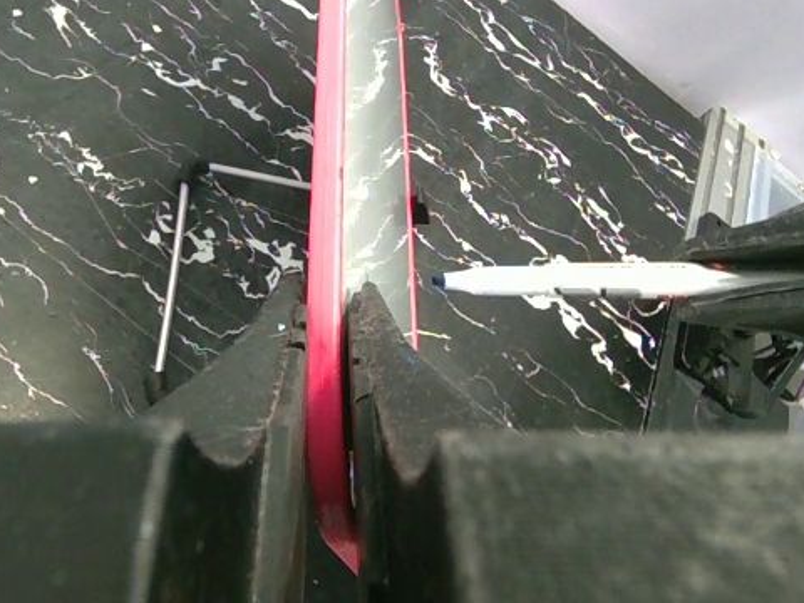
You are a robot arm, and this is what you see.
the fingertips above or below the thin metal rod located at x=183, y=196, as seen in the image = Below.
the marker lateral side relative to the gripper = Right.
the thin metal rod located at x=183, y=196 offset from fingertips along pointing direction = 20cm.
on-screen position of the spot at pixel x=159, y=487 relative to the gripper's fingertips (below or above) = Below.
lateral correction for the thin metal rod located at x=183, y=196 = Left by 9cm.
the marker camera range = 20cm.
